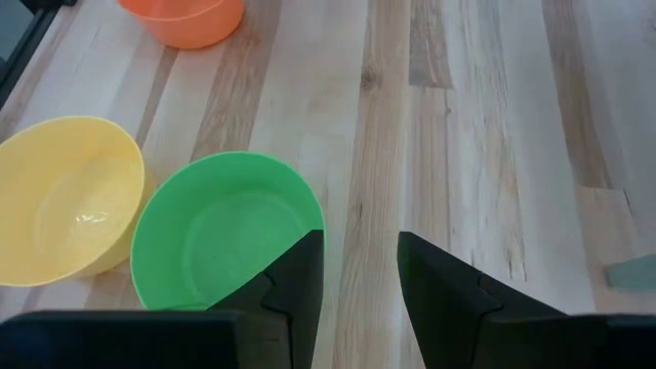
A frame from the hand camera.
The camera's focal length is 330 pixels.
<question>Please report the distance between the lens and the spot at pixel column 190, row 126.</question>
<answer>approximately 28.9 cm</answer>
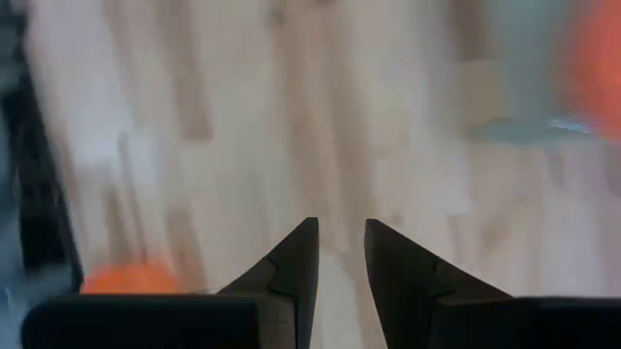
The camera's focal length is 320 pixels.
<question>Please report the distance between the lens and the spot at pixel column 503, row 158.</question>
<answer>approximately 30.8 cm</answer>
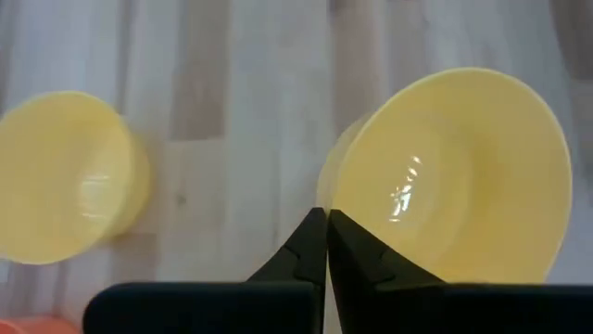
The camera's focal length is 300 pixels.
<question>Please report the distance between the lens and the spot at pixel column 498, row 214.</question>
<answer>approximately 14.8 cm</answer>
